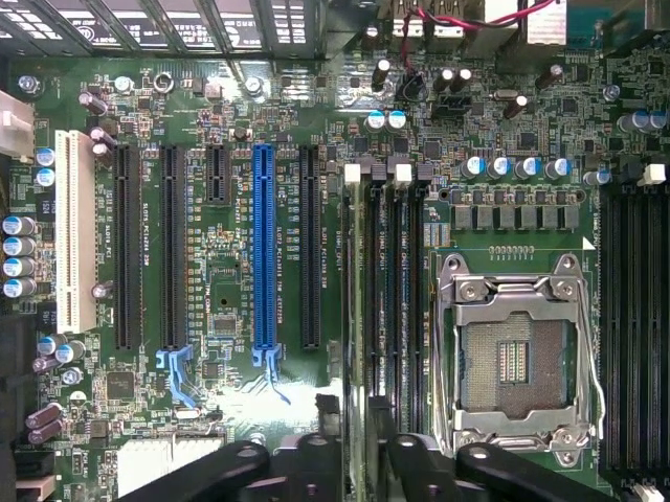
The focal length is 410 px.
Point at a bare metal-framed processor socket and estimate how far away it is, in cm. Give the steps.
Position in the image: (513, 361)
Edge pixels: (433, 360), (594, 360)
Span in the image = 594 − 433 = 161 px
True span ≈ 7.7 cm
Distance from the camera = focal length × true span / span in the image = 410 × 7.7 / 161 = 19.6 cm
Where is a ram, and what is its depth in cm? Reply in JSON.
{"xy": [358, 294], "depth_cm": 19.2}
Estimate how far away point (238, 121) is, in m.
0.191
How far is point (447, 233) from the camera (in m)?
0.196
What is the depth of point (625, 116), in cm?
19.7
